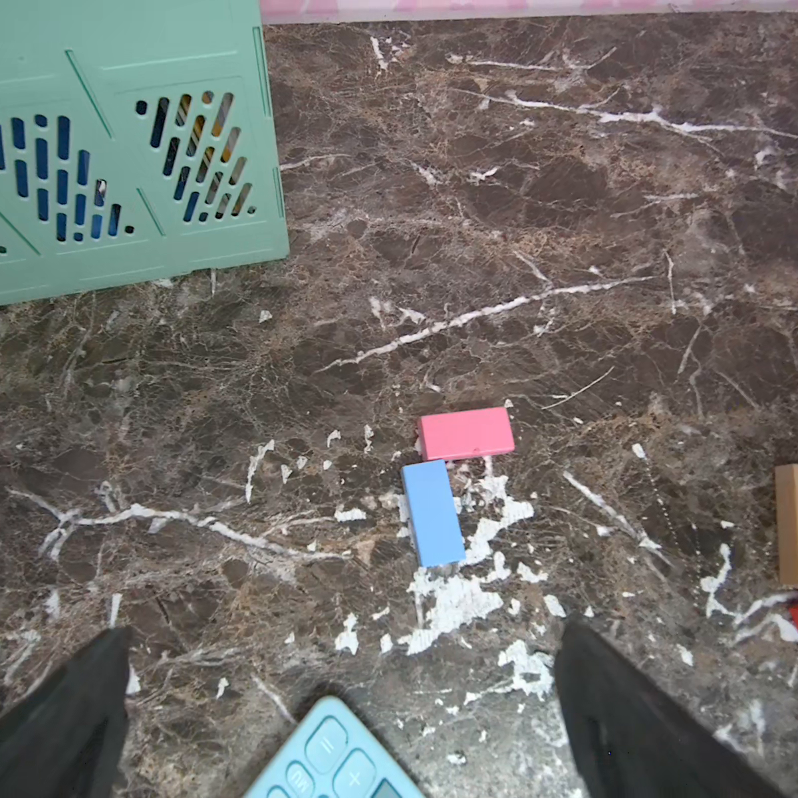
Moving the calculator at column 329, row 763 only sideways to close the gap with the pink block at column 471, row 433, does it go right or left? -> right
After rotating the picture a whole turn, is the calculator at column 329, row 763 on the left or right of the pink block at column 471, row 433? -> left
